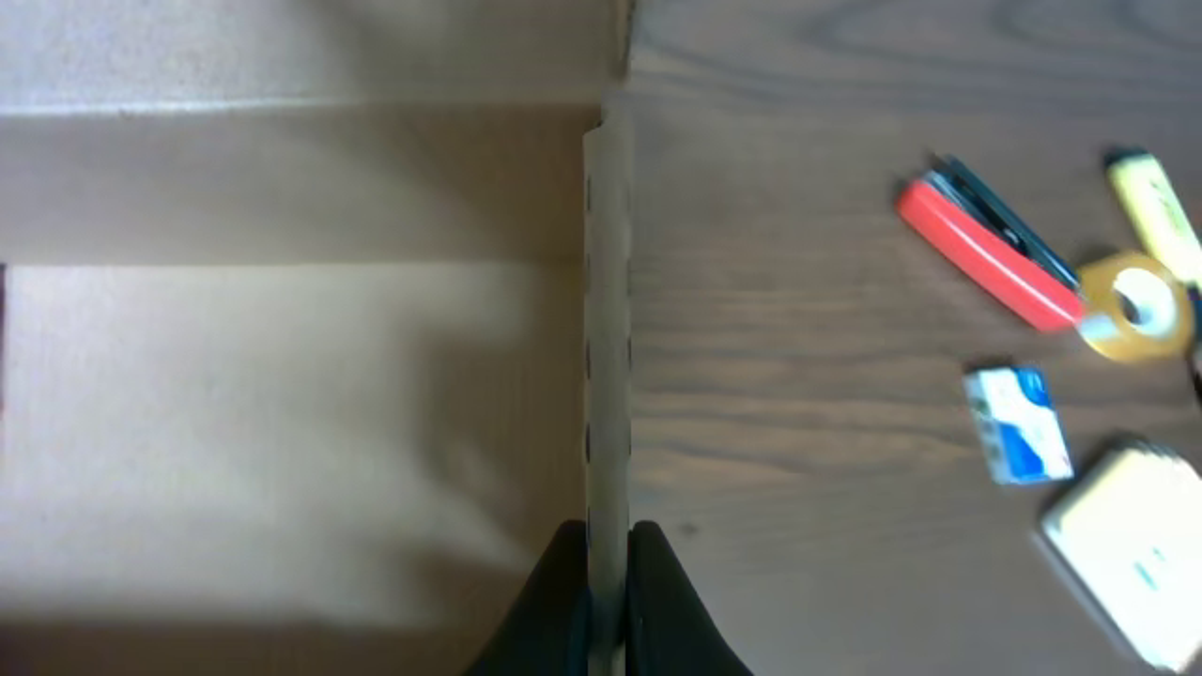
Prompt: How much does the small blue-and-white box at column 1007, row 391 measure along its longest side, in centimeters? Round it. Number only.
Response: 5

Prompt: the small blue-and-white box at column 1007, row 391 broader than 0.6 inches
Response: yes

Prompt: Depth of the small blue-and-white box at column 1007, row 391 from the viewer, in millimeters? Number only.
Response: 289

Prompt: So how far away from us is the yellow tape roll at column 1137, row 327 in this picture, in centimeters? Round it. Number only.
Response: 31

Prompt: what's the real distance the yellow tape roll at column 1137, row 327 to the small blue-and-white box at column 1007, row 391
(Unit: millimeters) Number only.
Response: 87

